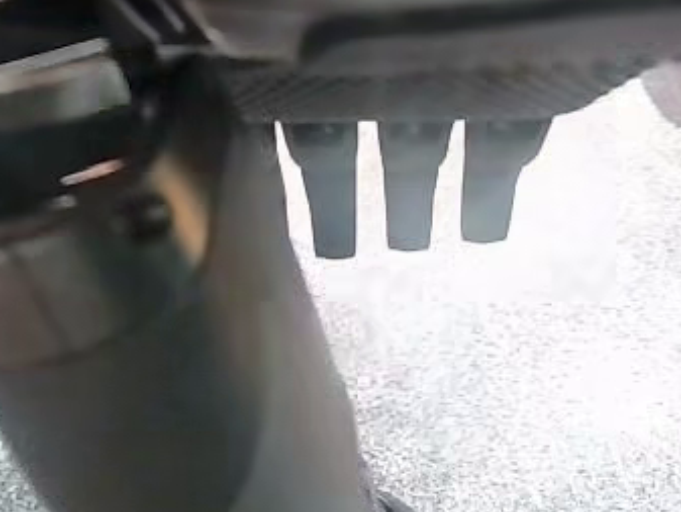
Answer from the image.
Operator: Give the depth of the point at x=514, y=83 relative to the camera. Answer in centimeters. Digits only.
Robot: 6.5
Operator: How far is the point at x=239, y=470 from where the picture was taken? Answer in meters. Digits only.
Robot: 0.062
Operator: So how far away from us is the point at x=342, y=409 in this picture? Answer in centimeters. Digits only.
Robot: 7.6
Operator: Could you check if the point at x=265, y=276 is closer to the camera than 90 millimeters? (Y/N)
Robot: Y
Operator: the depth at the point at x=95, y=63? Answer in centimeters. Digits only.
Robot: 5.5
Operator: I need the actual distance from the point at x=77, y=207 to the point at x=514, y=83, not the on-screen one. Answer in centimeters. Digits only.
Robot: 4.5
